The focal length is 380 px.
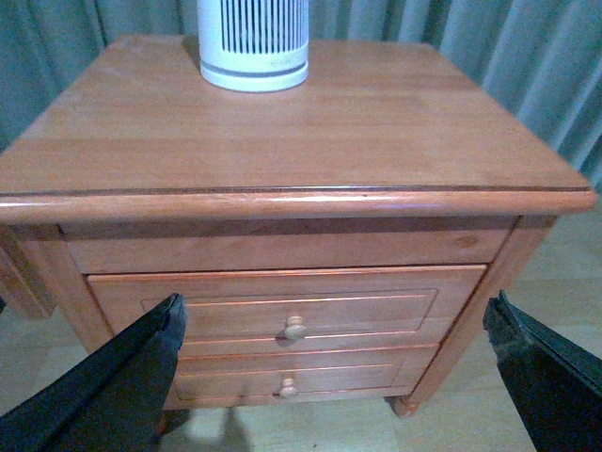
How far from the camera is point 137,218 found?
10.36 inches

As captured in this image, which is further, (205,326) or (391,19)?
(391,19)

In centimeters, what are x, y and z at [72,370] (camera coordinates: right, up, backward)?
(-4.4, -2.7, -7.3)

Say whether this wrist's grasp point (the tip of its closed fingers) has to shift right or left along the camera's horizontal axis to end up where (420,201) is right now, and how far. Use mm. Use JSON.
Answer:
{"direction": "right", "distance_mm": 80}

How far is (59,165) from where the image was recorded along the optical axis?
28.2 cm

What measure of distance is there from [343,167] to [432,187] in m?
0.068

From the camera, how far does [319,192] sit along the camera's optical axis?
0.268 meters

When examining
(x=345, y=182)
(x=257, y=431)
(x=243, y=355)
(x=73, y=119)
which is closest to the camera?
(x=345, y=182)

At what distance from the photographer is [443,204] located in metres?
0.278

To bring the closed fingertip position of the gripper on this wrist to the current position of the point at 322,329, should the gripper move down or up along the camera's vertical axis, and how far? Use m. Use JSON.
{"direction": "down", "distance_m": 0.082}

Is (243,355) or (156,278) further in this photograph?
(243,355)

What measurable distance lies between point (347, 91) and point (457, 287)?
240mm

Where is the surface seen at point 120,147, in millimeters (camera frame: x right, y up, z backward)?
(-147, 69, -306)

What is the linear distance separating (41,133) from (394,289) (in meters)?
0.346

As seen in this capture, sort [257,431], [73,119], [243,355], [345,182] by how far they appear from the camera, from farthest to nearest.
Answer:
[257,431]
[243,355]
[73,119]
[345,182]

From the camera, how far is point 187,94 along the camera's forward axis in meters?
0.389

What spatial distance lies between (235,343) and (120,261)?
156mm

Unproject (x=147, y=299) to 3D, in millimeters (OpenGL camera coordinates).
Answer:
(-141, -63, -344)

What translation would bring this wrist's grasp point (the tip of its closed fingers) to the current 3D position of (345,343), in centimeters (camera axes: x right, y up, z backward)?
(4.2, -10.4, -32.0)

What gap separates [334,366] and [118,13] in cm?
68.3

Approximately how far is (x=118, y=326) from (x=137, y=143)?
182 mm

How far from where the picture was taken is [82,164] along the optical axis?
0.933 feet

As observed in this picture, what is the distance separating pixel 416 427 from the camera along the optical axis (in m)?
0.598

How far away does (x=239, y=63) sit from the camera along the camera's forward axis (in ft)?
1.256

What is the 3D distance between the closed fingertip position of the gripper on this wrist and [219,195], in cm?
17.8

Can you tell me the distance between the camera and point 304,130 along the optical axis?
341 mm

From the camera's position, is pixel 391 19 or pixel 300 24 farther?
pixel 391 19
